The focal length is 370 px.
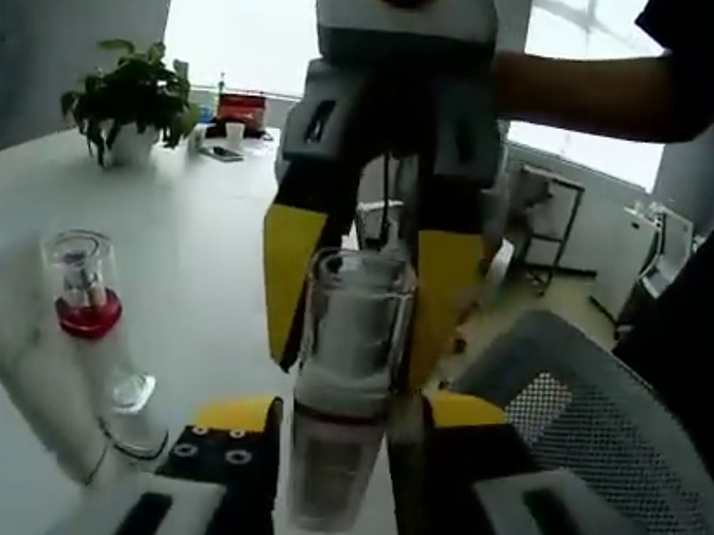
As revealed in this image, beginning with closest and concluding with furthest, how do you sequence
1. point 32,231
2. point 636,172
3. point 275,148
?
point 32,231
point 275,148
point 636,172

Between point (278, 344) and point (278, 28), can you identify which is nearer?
point (278, 344)

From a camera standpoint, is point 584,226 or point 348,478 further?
point 584,226

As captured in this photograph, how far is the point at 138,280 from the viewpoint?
40.8cm

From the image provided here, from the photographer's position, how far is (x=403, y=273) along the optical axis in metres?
0.10

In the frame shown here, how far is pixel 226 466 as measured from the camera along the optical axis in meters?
0.07

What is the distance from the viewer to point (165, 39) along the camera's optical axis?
183.6cm

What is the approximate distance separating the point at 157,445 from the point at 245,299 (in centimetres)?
28.7

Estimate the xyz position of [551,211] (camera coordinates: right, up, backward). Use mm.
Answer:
(1375, 364, -2297)

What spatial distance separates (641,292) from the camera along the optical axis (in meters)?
1.95

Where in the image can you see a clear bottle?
(344,386)

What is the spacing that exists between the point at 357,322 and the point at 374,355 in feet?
0.04

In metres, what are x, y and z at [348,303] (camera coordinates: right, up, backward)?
(-0.002, -0.009, -0.089)

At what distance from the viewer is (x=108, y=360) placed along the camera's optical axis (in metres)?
0.17

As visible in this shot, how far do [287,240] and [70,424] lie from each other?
0.17 metres

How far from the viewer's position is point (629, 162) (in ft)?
8.37

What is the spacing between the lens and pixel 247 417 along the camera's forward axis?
0.311 ft

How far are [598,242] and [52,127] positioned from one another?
4607mm
